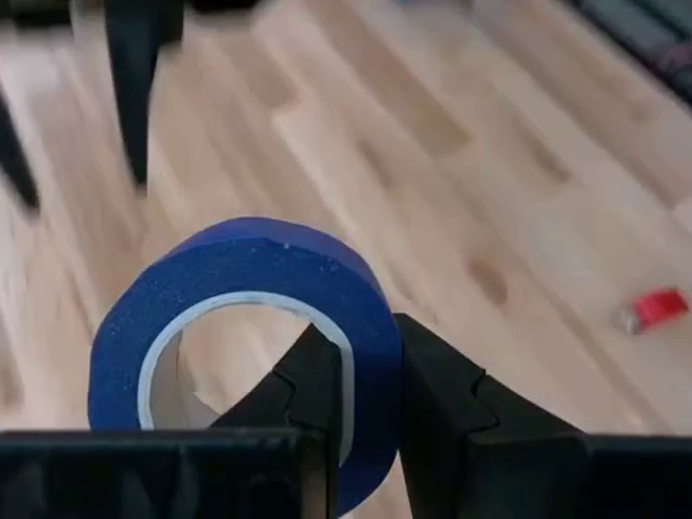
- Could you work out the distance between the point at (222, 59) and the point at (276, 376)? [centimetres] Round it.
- 37 cm.
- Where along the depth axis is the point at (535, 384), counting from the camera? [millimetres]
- 283 mm.
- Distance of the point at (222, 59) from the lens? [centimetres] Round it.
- 38 cm.
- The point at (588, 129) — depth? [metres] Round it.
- 0.38 m.
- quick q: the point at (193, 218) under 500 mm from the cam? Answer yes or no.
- Yes.
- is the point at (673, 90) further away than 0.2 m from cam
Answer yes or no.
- Yes.
